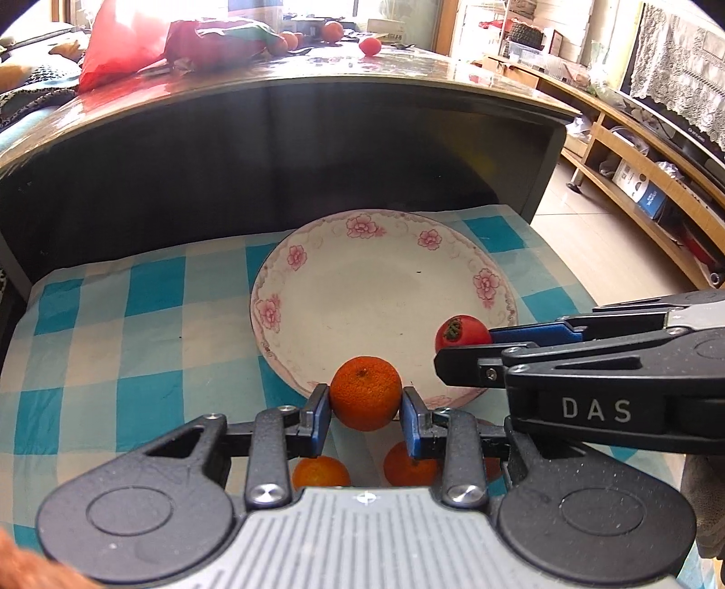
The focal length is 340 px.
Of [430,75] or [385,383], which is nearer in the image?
[385,383]

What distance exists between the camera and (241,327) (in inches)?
9.26

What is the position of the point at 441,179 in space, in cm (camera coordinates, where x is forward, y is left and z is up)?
(31.8, -7.7, 13.6)

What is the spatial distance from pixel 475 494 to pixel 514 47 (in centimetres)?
183.0

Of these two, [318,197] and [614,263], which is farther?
[614,263]

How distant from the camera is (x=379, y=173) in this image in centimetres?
29.0

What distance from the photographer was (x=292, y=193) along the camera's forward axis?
27.8 centimetres

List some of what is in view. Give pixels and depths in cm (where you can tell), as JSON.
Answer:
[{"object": "blue-and-white checked cloth", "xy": [135, 344], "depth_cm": 21.2}, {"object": "red bag", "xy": [122, 41]}, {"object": "orange mandarin", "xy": [364, 392], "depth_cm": 13.5}, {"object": "tomato", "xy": [461, 334], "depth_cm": 15.7}]

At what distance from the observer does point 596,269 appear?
777 mm

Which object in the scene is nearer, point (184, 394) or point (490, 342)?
point (490, 342)

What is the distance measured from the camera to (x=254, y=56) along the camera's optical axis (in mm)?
234

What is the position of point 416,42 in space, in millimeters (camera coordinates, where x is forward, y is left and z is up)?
(2015, -406, 2157)

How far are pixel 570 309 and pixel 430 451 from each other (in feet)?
0.800

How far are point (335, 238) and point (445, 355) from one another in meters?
0.159

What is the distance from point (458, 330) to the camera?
0.521 feet

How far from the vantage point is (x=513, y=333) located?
0.165 metres

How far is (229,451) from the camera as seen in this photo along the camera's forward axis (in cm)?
9.3

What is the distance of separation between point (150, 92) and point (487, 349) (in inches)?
11.65
